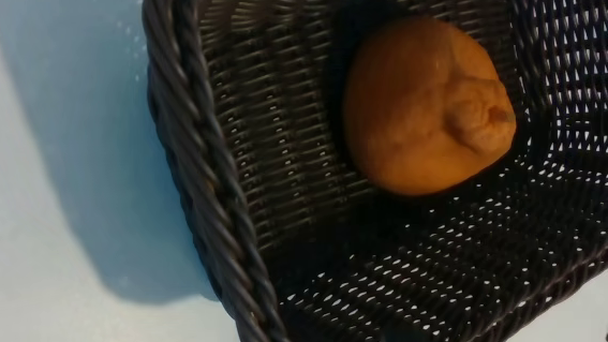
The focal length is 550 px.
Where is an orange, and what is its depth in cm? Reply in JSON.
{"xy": [426, 105], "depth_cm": 25.3}
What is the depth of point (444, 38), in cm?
26.0
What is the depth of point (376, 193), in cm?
30.5
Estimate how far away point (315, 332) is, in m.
0.257
